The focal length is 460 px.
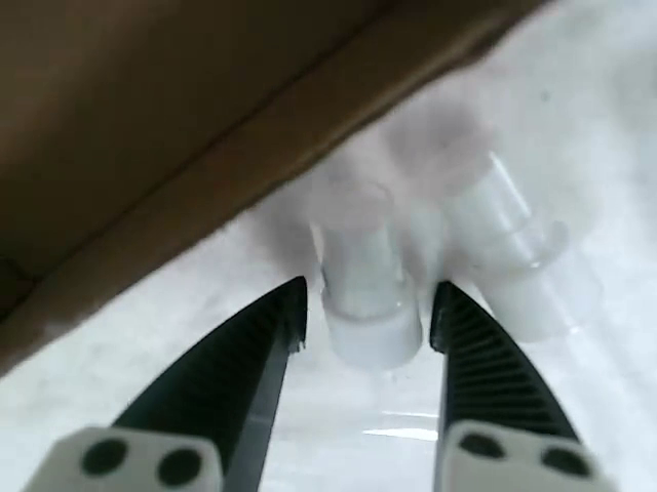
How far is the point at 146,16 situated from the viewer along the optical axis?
94 mm

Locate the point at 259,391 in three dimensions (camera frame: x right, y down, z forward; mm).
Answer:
(-16, 30, 96)

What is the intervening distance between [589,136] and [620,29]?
21 mm

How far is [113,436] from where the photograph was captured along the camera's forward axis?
0.078 meters

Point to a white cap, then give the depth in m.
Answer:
(369, 320), 0.108 m

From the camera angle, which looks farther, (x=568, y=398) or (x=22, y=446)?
(x=22, y=446)

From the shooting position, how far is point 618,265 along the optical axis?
4.33 inches

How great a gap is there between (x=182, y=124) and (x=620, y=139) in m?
0.094

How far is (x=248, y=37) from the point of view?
9.4cm

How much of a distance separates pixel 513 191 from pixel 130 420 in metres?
0.091

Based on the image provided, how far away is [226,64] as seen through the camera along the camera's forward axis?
0.097 meters

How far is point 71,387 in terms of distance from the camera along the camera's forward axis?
156 millimetres

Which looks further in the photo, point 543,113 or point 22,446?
point 22,446

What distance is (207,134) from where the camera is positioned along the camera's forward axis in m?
0.106

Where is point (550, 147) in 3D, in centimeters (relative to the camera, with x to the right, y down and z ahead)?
(4.5, -2.1, 9.9)

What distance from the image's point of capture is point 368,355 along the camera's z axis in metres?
0.113

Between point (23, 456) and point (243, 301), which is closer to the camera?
point (243, 301)
